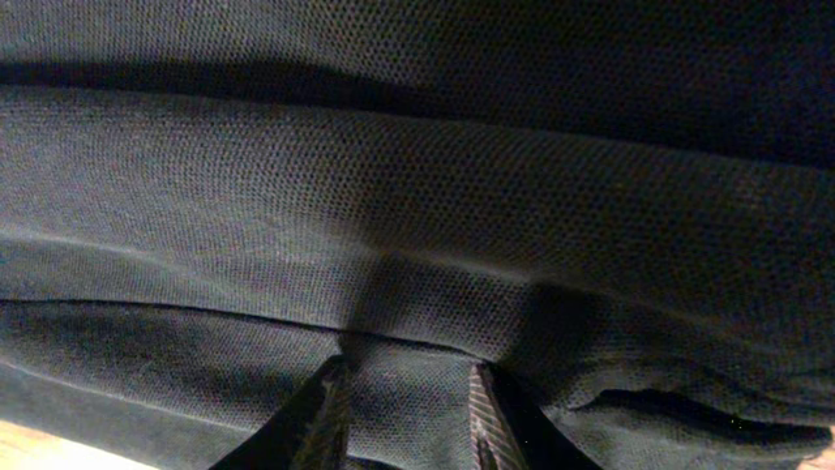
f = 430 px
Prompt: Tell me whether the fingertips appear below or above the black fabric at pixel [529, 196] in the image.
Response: below

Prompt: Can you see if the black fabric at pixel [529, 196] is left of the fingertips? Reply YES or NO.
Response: NO

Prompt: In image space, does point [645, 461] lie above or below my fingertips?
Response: below

